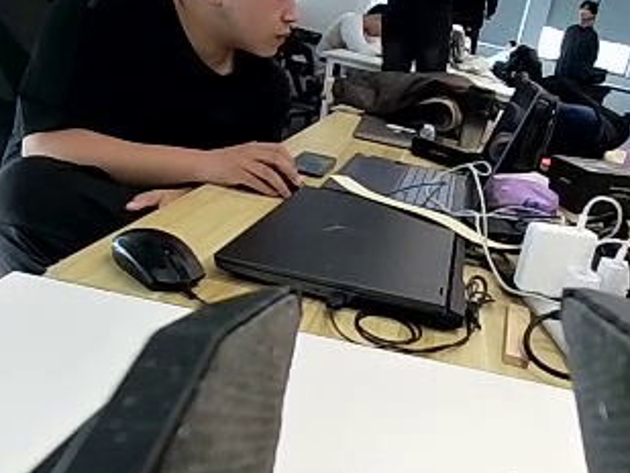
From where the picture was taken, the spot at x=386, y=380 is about 0.49 metres away.
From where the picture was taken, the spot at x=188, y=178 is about 0.97 metres away.
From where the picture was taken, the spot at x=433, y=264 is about 0.71 metres away.
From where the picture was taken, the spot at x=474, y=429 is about 0.43 metres away.
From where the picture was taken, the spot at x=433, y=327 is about 0.60 metres away.
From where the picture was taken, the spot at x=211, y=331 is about 0.08 metres away.
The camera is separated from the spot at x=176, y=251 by 0.62 metres.
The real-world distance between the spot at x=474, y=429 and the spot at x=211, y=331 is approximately 0.40 metres.
